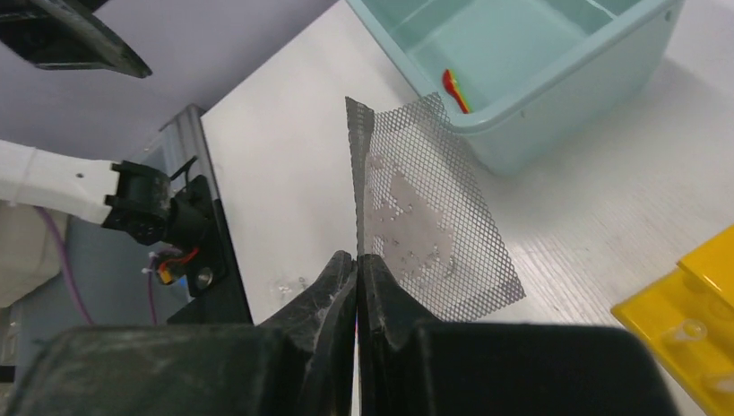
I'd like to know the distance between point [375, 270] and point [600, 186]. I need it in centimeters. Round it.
33

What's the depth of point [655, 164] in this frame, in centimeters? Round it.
34

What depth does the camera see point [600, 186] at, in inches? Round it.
14

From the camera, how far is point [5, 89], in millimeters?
613

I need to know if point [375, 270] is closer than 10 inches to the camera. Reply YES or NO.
YES

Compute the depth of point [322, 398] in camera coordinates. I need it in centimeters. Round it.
5

